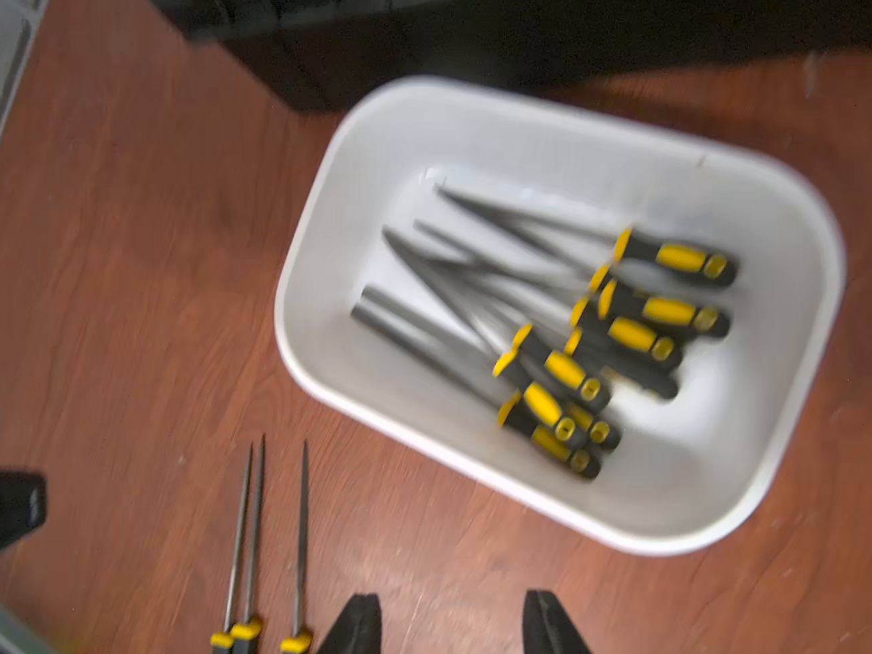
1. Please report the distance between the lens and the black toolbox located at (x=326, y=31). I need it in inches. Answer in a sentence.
Seen from the camera, the black toolbox located at (x=326, y=31) lies at a depth of 8.3 in.
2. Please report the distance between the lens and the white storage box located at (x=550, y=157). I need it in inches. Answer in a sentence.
Seen from the camera, the white storage box located at (x=550, y=157) lies at a depth of 9.4 in.
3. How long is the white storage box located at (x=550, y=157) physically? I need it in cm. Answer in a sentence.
The object referred to as the white storage box located at (x=550, y=157) is roughly 25.5 cm long.
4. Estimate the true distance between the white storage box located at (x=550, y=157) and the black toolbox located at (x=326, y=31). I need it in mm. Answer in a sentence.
A string stretched from the white storage box located at (x=550, y=157) to the black toolbox located at (x=326, y=31) would measure 121 mm.
